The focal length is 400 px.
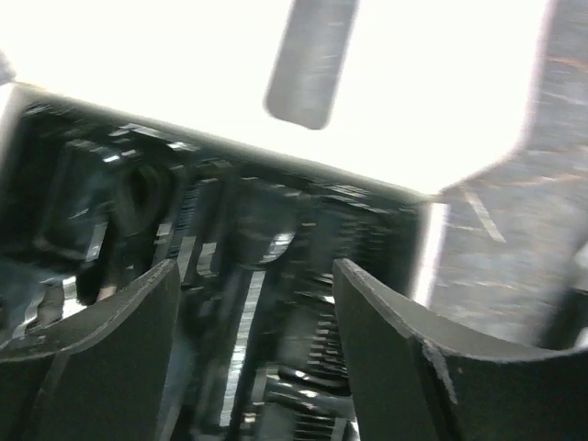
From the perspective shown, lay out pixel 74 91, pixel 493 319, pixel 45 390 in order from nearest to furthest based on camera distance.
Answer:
pixel 45 390 → pixel 74 91 → pixel 493 319

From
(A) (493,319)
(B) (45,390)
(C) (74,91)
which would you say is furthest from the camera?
(A) (493,319)

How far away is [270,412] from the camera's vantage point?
23.3cm

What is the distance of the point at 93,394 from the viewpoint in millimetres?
70

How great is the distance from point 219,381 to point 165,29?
21.2cm

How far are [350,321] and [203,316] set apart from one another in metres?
0.13

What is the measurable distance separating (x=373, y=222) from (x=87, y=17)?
20.8cm

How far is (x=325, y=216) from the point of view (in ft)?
0.81

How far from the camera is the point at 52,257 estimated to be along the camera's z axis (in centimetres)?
23.5

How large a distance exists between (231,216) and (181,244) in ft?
0.11

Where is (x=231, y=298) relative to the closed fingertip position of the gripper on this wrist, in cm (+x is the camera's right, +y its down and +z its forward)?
(-2.5, 3.0, 9.1)

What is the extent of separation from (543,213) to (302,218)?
0.642 ft

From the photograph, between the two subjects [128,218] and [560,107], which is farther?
[560,107]

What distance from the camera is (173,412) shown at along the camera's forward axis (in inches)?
8.92

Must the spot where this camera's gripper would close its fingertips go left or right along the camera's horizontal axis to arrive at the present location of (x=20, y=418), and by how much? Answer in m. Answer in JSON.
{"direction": "left", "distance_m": 0.025}

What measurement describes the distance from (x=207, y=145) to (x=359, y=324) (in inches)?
6.39

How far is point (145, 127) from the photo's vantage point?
9.23 inches

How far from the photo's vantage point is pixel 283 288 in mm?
243

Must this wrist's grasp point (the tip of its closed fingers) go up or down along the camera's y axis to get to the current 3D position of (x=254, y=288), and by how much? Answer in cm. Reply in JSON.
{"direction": "down", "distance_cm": 2.4}

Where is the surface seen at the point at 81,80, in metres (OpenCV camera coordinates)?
(-0.123, -0.081, 0.219)

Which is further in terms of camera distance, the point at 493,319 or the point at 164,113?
the point at 493,319

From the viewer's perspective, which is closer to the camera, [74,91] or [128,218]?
[74,91]

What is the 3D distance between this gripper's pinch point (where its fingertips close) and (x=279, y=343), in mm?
106

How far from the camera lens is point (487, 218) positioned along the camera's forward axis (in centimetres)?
31.0

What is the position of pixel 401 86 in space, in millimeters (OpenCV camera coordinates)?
(65, -82, 249)

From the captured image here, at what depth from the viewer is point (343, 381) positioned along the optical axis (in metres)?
0.24

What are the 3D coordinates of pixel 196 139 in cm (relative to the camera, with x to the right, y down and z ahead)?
(-6.0, -5.0, 23.9)
